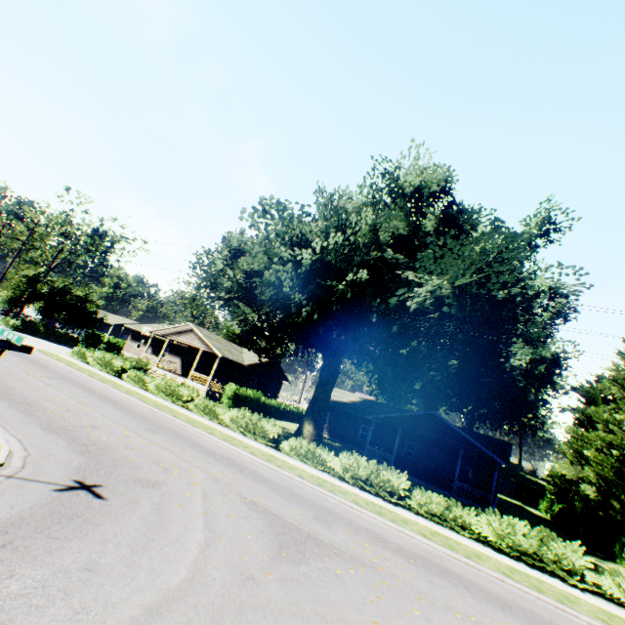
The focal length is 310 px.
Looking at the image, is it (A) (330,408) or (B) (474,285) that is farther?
(A) (330,408)

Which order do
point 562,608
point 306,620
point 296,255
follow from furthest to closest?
point 296,255 > point 562,608 > point 306,620

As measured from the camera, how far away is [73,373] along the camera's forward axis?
20.1 metres

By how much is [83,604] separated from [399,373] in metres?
18.9

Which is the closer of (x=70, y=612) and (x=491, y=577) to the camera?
(x=70, y=612)

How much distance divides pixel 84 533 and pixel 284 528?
478 cm

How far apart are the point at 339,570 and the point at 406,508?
31.0 feet

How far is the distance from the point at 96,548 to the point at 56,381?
1462 centimetres

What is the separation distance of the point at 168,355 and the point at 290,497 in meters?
34.5

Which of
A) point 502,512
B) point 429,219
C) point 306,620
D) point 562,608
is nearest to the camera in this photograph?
point 306,620

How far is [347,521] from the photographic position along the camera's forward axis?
416 inches

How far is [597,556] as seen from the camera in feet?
67.6

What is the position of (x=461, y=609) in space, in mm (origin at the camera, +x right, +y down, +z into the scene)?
(3507, 7003, 7359)

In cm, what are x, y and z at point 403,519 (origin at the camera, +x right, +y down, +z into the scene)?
(378, 854, 1292)

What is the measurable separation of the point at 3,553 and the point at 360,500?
39.5 ft

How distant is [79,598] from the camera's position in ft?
13.5

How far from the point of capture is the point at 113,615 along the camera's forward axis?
13.3 ft

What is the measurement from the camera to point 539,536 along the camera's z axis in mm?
13016

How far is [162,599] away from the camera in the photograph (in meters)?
4.59

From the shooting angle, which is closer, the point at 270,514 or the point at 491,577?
the point at 270,514

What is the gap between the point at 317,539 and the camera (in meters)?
8.42

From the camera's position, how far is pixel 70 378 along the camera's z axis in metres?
18.2

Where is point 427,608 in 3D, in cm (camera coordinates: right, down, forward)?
(252, 651, 687)
